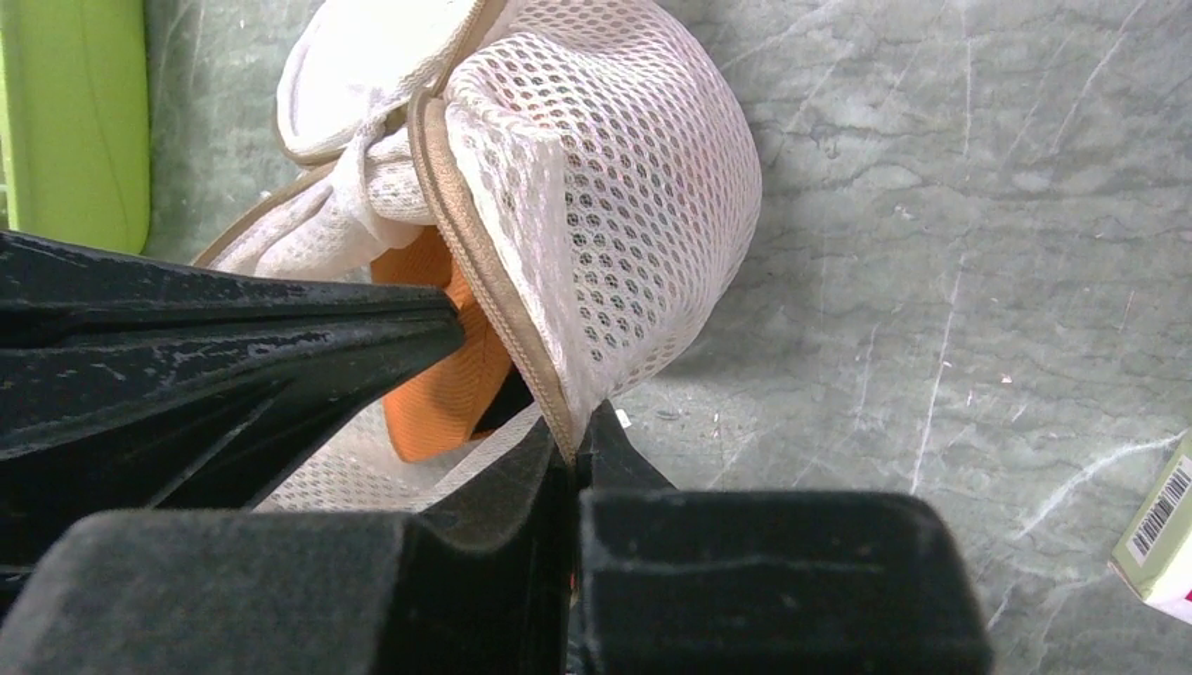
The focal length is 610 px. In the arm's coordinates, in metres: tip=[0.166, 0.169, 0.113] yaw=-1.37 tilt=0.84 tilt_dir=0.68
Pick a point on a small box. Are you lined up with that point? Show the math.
Small box: pixel (1153, 551)
Where the gripper would land, going straight down: (716, 347)
Error right in the picture: about 0.135 m
Error up in the picture: about -0.045 m
Picture right, in the arm's axes = (cos(yaw), sin(yaw)) = (cos(-1.37), sin(-1.37)) = (0.199, -0.980)
Picture up, in the arm's axes = (-sin(yaw), cos(yaw)) = (0.980, 0.199)
Move = error right * picture right + error up * picture up = 0.135 * (0.199, -0.980) + (-0.045) * (0.980, 0.199) = (-0.017, -0.141) m
Goal = tip + move = (0.166, 0.169) + (-0.017, -0.141) = (0.149, 0.028) m
Length of the move = sqrt((-0.017)^2 + (-0.141)^2) = 0.142 m
Lined up (within 0.02 m)? 0.142 >= 0.02, so no
